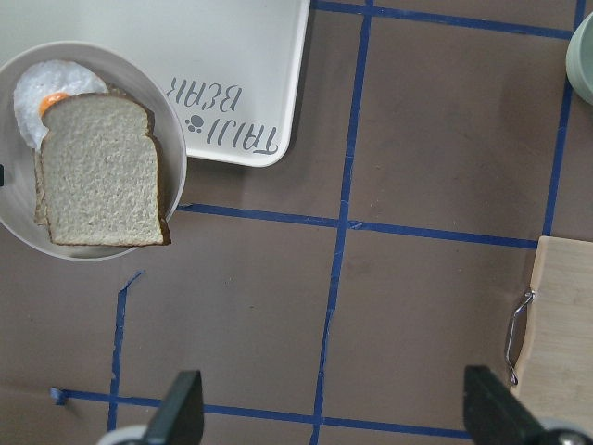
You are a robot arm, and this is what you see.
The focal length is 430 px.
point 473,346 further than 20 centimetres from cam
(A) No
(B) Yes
B
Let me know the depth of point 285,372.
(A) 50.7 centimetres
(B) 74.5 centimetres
A
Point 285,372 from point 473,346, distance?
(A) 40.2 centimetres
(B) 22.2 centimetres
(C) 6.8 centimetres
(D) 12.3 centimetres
B
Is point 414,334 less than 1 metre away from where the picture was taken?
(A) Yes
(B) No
A
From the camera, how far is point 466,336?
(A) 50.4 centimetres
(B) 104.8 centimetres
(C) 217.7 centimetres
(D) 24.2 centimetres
A
